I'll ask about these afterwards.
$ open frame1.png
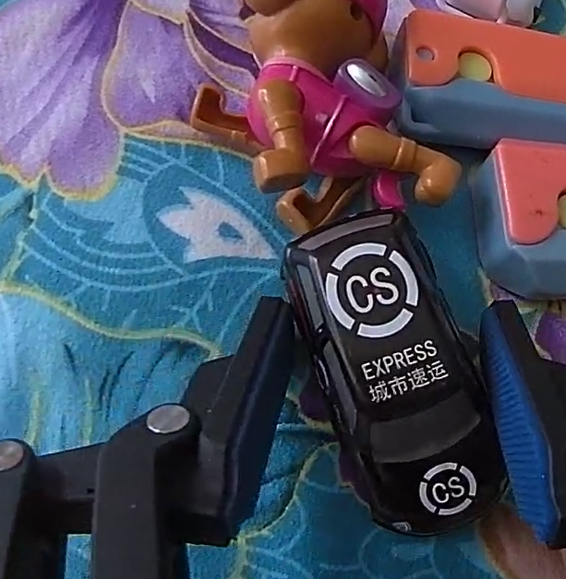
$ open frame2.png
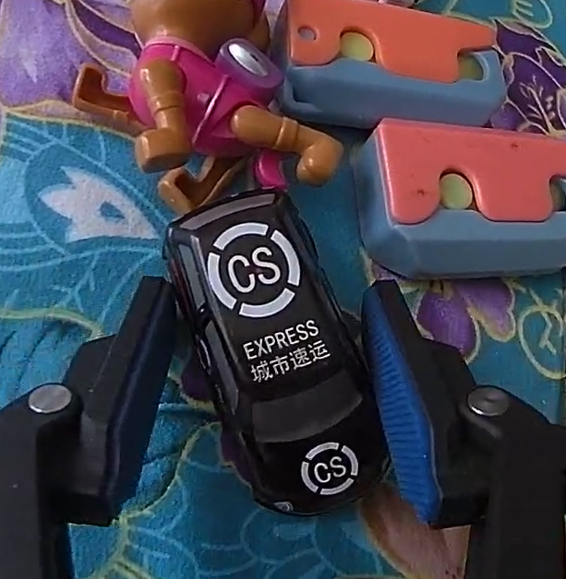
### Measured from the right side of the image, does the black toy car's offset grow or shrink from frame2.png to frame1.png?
shrink

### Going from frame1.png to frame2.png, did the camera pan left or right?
right

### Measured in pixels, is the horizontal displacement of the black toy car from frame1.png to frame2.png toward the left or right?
left

